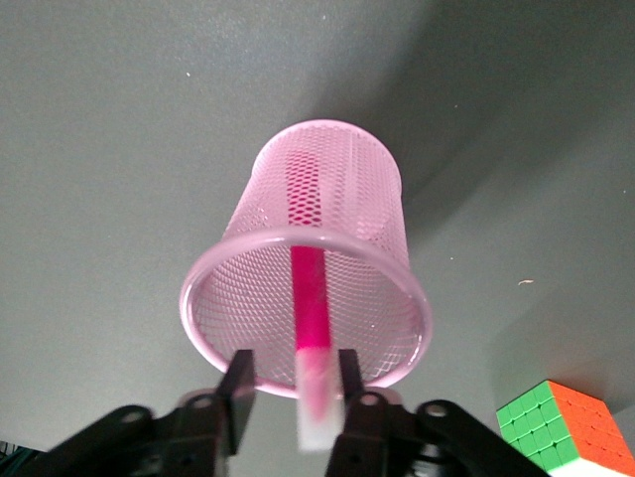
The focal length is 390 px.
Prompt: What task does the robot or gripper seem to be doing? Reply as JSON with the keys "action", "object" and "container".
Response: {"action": "putting in or taking out", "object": "pink marker", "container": "pink mesh cup"}

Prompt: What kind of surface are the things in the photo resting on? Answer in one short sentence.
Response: They are on a plain grey surface.

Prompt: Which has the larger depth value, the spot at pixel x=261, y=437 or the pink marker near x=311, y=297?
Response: The spot at pixel x=261, y=437

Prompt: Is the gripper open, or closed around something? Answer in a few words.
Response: Closed around an object

